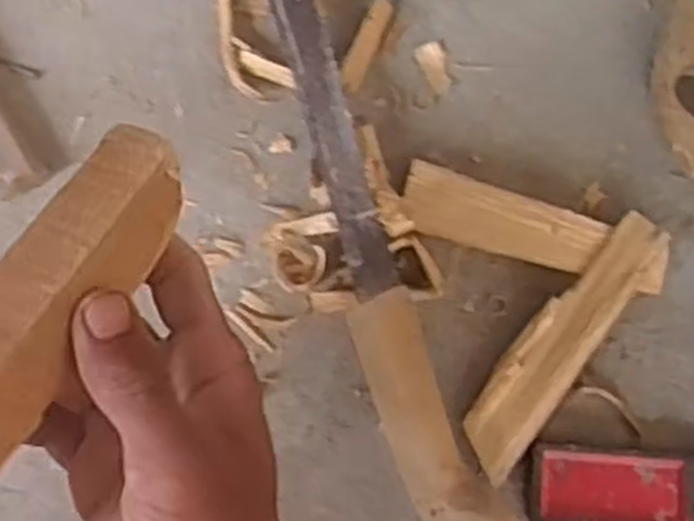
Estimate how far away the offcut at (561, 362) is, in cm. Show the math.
Edge pixels: (651, 222), (477, 455)
Actual size ≈ 14.9 cm
Size in pixels = √((651 - 477)² + (455 - 222)²) = 291 px
Focal length ≈ 950 px
Depth = focal length · actual size / size in pixels = 950 · 14.9 / 291 = 48.6 cm
